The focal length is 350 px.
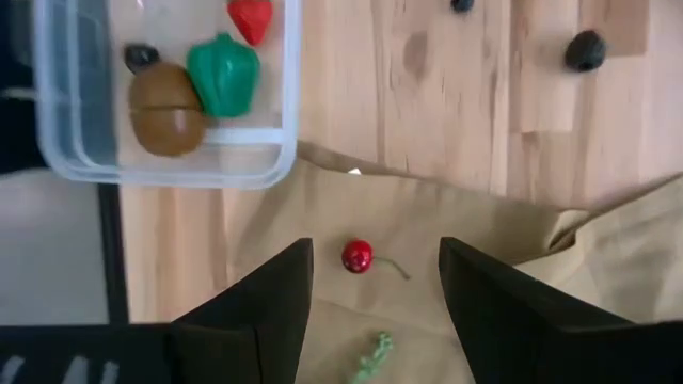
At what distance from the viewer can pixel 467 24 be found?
0.247m

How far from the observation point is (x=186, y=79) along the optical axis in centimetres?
24.2

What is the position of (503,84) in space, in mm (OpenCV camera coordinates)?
(111, -77, 248)

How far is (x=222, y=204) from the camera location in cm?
28.3

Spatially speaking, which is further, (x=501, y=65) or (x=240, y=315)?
(x=501, y=65)

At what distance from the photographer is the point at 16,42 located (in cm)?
23.9

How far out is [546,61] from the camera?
0.242 metres

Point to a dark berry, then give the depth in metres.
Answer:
(140,56), 0.263 metres

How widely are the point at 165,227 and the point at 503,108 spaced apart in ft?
0.934

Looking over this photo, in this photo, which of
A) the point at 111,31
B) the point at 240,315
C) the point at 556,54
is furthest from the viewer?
the point at 111,31

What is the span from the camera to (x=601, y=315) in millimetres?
61

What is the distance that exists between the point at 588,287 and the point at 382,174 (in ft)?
0.551

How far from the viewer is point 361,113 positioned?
26.3 centimetres

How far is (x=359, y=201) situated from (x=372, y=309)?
3.46 inches

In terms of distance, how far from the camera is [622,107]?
238mm

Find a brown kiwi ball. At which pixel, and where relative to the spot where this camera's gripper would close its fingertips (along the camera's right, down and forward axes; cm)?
[167, 115], offset (-13.7, -7.2, 13.0)

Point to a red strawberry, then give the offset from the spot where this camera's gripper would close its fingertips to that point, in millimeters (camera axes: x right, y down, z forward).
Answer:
(251, 18), offset (-79, -140, 132)

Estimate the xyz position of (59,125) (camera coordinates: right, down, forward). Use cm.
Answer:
(-19.1, -4.4, 22.6)

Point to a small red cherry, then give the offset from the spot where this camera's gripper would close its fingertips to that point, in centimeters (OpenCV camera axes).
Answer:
(358, 256), offset (-0.4, 2.9, 14.6)

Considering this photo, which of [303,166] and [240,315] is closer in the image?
[240,315]

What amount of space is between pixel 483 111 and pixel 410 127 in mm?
54
